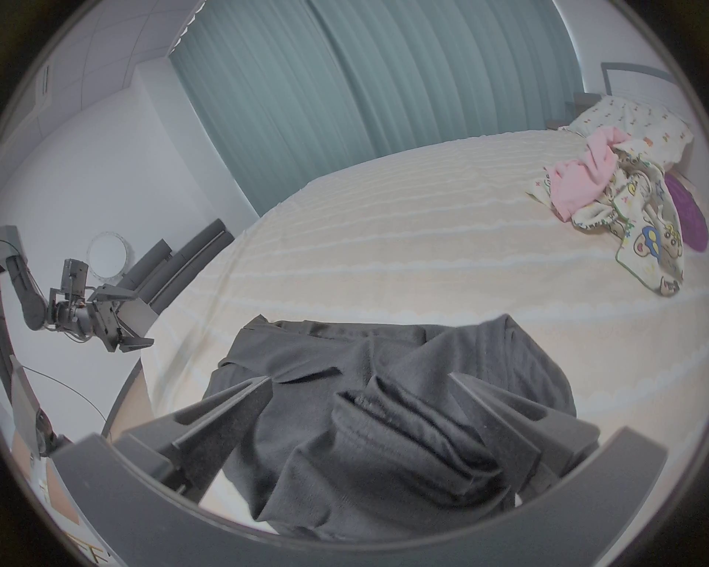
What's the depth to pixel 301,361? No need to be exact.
157 millimeters
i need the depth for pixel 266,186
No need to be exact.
1894 millimeters
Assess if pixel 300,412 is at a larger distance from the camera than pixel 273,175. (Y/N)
N
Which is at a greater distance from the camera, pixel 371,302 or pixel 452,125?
pixel 452,125
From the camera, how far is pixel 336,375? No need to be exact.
143 millimeters
